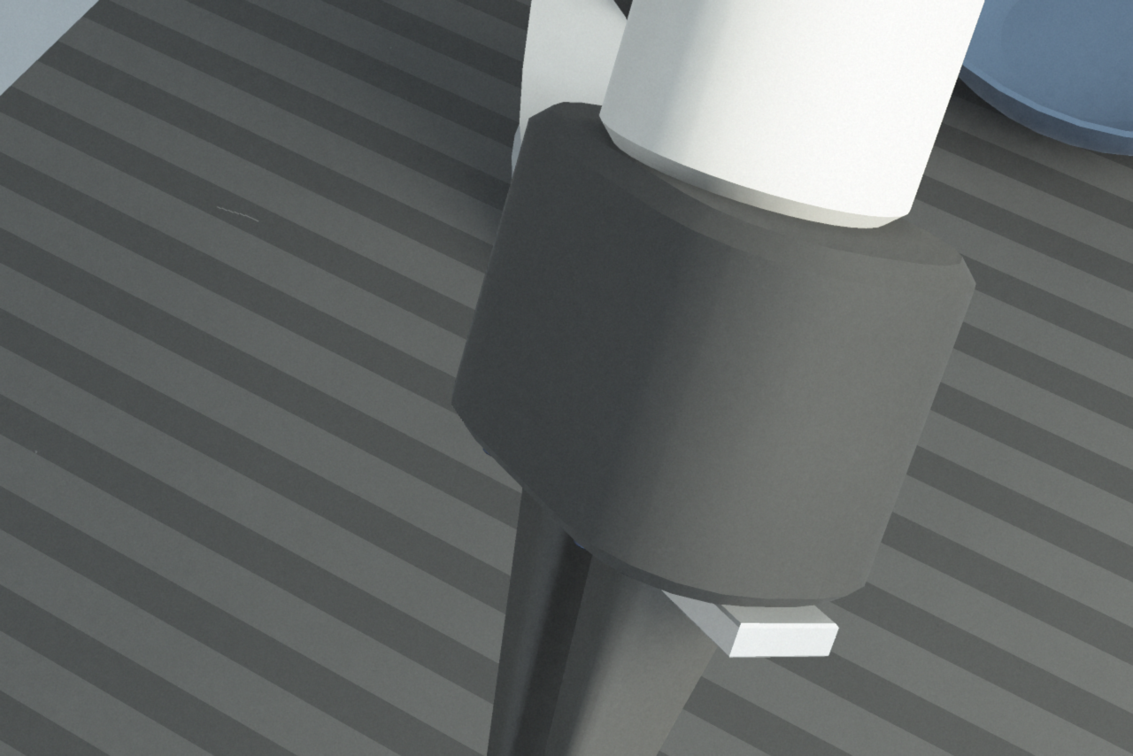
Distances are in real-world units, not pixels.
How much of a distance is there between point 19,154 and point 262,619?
0.227m

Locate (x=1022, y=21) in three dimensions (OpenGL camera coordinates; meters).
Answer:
(0.190, 0.148, -0.729)

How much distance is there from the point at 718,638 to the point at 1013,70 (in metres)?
0.499

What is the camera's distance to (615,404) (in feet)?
0.872

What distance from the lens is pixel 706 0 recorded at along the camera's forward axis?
0.259 m

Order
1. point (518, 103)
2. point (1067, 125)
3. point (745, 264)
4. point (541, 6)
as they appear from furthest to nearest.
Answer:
point (518, 103) → point (1067, 125) → point (541, 6) → point (745, 264)

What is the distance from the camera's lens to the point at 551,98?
1.855 feet

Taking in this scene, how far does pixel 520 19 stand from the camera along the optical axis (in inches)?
28.63

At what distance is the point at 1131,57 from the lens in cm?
71.9

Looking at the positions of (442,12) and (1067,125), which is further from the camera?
(442,12)

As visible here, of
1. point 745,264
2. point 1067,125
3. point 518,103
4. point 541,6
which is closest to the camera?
point 745,264

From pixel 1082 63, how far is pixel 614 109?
493 mm

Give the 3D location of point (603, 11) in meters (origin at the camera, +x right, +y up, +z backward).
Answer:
(0.012, 0.115, -0.552)

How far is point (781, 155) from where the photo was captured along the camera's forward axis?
0.854 ft

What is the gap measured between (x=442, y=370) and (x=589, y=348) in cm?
35.9

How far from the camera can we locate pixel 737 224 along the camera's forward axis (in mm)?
253

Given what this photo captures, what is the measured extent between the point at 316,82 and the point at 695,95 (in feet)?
1.522

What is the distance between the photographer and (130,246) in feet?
2.149

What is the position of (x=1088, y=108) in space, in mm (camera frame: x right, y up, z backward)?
(209, 108, -702)

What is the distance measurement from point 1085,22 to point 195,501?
41.4cm

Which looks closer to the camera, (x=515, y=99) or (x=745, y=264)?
(x=745, y=264)

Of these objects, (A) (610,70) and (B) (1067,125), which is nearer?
(A) (610,70)

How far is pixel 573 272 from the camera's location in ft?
0.912
